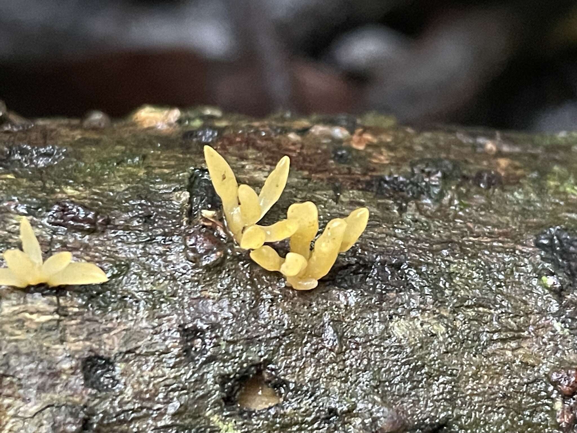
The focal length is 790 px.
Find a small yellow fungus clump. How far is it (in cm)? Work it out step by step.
Location: (323, 250)
Edge pixels: (266, 269), (368, 211)
Apparent size = √((368 − 266)² + (269 − 211)²) = 117 px
True size ≈ 1.1 cm
Depth = focal length × true size ÷ apparent size = 790 × 1.1 ÷ 117 = 7.4 cm
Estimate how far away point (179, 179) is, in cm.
8.1
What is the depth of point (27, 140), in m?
0.083
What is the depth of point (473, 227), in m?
0.083
